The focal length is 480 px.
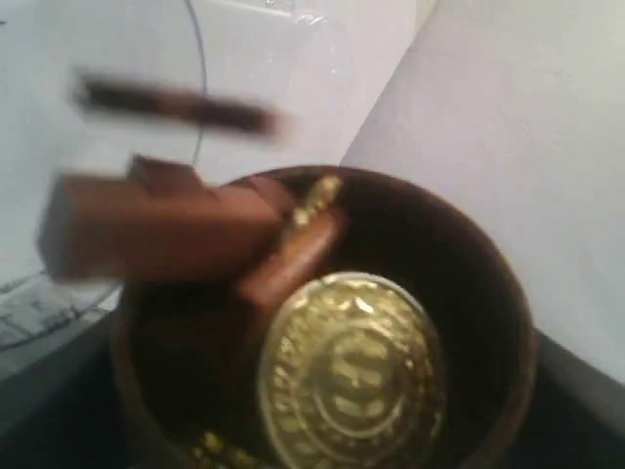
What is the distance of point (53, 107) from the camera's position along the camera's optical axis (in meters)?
0.258

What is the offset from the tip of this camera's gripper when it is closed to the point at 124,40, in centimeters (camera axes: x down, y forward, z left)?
(-13.8, 17.4, 11.4)

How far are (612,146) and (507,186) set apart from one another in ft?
0.496

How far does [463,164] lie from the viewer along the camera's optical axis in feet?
2.421

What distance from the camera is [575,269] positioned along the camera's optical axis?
62.7 centimetres

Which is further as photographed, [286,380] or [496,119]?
[496,119]

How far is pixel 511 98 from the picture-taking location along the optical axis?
76.4cm

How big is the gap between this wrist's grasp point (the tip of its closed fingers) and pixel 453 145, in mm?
689

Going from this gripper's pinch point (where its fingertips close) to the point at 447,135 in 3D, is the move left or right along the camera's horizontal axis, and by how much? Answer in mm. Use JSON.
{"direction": "right", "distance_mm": 216}

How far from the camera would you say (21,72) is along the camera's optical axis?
0.237 meters

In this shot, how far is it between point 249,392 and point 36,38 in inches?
9.45

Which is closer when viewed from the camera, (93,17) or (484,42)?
(93,17)

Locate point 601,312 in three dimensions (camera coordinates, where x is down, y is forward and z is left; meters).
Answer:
(0.121, 0.596, -0.356)

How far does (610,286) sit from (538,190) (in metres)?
0.157

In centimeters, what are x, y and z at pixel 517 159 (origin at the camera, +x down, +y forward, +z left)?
(-7.9, 71.6, -30.4)

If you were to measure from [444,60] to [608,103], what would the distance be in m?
0.258

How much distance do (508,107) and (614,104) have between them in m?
0.145

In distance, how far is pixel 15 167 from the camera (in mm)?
247

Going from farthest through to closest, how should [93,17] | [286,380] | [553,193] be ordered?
[553,193] > [93,17] > [286,380]

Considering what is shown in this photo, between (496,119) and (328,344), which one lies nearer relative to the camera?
(328,344)

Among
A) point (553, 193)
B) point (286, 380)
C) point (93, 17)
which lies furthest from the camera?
point (553, 193)

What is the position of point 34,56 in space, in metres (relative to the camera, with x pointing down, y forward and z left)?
(-0.078, 0.242, 0.138)

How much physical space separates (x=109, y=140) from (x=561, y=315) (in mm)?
564

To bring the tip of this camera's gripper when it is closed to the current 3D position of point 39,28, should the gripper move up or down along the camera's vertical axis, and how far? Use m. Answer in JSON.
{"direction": "up", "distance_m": 0.127}

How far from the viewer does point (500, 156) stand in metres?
0.726

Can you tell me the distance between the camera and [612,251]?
0.620 meters

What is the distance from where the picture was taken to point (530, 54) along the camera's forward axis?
0.788m
